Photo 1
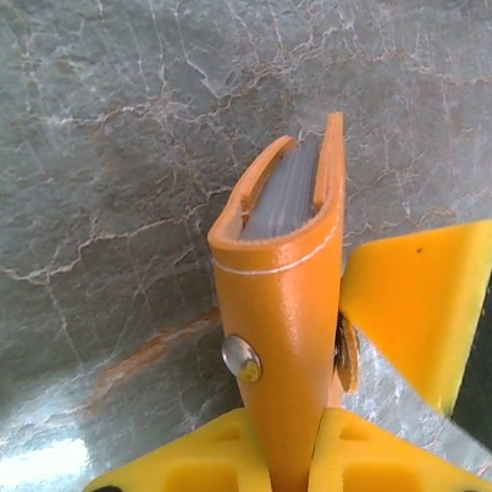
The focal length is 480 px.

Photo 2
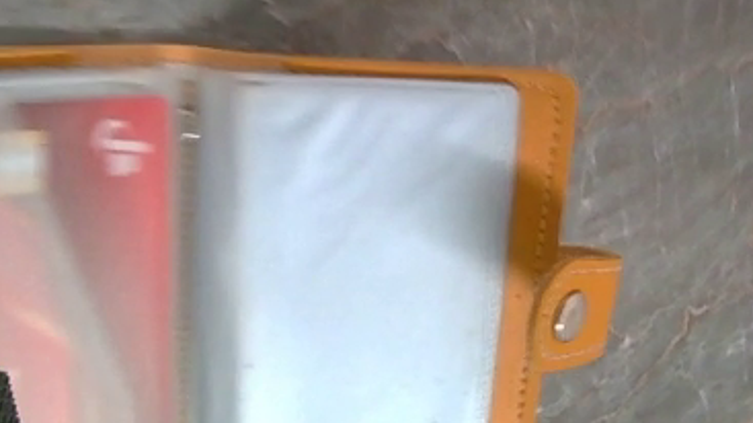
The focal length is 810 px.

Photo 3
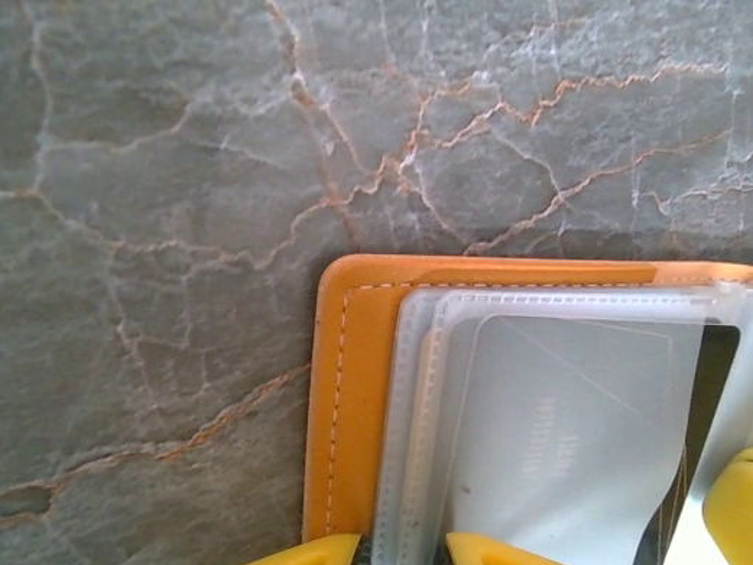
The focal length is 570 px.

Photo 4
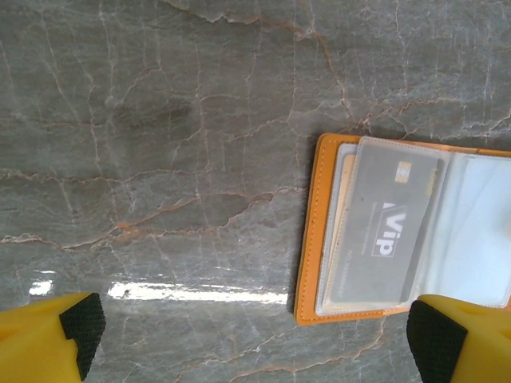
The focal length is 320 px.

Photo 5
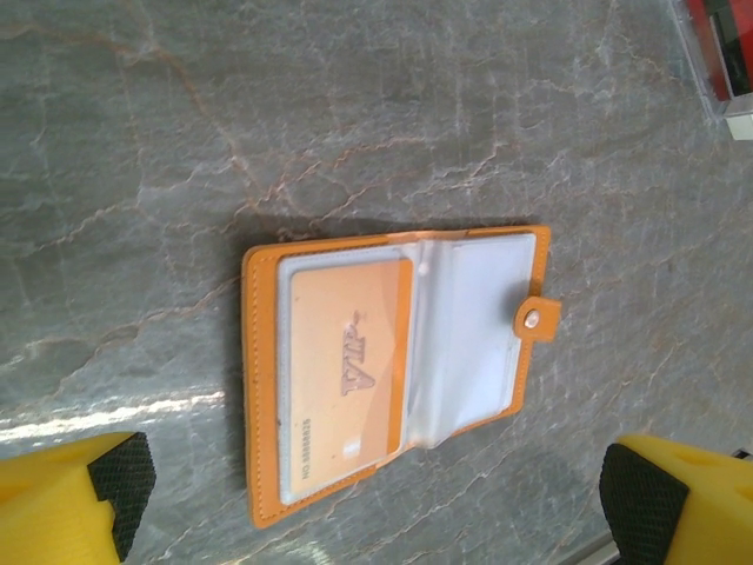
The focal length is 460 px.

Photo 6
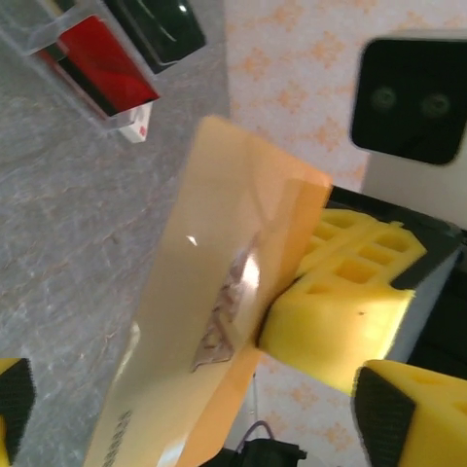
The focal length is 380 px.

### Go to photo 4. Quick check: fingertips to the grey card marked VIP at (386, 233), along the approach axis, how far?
3.0 in

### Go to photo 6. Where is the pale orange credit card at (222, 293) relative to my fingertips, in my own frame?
0.2 in right; 1.0 in up; 0.1 in back

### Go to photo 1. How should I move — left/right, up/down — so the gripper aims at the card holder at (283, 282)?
0.0 in left; 1.7 in up

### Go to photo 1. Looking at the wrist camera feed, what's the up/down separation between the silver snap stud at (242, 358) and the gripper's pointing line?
1.3 in up

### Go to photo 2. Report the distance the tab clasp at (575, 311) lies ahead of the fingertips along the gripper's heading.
2.3 in

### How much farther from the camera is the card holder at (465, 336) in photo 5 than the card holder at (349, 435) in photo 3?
4.9 in

